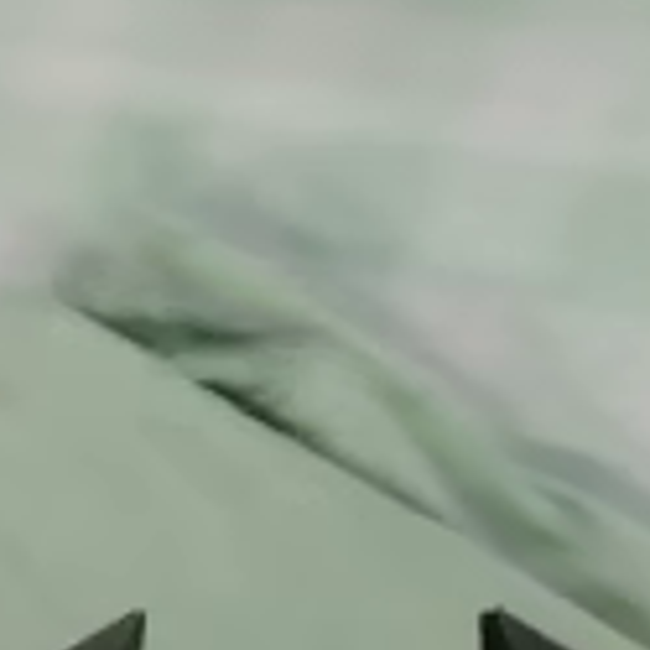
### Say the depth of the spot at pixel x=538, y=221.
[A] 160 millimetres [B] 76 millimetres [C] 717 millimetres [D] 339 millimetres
[D] 339 millimetres

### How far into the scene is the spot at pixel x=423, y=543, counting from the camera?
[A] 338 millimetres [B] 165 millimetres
[A] 338 millimetres

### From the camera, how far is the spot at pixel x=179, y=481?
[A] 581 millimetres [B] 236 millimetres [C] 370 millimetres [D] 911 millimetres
[C] 370 millimetres

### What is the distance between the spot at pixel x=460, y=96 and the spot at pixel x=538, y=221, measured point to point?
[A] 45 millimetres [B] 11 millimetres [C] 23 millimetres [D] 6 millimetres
[A] 45 millimetres

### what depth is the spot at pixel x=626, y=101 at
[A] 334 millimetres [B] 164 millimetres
[A] 334 millimetres

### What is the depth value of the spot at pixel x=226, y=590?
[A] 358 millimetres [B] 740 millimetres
[A] 358 millimetres

